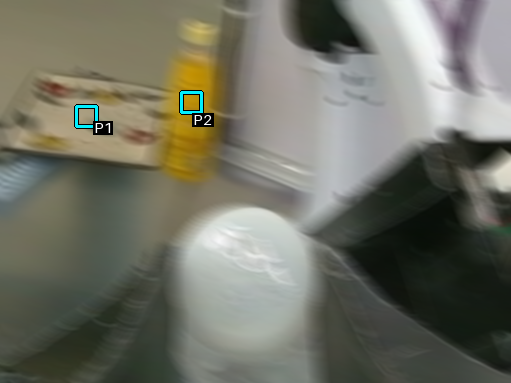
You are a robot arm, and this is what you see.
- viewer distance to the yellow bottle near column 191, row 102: 808 millimetres
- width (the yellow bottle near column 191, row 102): 60 millimetres
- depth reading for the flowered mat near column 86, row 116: 942 millimetres
